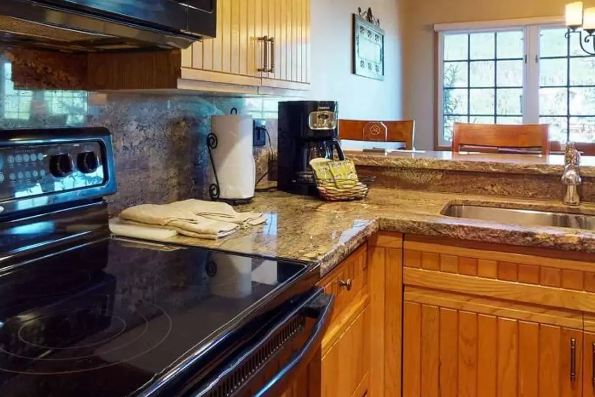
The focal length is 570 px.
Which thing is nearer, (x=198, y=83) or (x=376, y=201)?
(x=198, y=83)

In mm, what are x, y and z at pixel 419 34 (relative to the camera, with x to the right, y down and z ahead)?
(1158, -1612, 5602)

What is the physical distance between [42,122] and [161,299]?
1.94ft

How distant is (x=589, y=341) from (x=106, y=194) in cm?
125

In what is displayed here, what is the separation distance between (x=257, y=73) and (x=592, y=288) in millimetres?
1014

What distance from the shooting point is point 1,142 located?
1089 mm

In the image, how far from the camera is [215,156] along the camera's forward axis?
184 centimetres

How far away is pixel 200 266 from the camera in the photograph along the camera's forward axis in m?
1.19

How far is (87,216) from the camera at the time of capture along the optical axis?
131 centimetres

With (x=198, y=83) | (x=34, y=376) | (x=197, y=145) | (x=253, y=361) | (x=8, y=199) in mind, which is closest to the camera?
(x=34, y=376)

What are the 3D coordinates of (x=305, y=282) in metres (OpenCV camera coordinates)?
(0.01, 0.16, 1.18)

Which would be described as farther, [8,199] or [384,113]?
[384,113]

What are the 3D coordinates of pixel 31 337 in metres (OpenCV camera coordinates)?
(-0.38, 0.19, 0.81)

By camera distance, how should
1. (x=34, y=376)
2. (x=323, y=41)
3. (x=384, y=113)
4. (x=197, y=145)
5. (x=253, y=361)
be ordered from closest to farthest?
(x=34, y=376), (x=253, y=361), (x=197, y=145), (x=323, y=41), (x=384, y=113)

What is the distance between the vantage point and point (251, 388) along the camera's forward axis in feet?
2.92

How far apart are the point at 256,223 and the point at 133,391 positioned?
919mm

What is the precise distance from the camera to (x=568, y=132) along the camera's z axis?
17.4ft

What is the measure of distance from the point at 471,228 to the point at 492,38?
4.32 m

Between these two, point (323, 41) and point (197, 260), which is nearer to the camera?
point (197, 260)

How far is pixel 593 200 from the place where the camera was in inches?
81.3

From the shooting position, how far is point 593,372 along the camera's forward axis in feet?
5.30

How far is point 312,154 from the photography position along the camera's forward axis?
2084 millimetres

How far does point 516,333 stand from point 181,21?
120cm
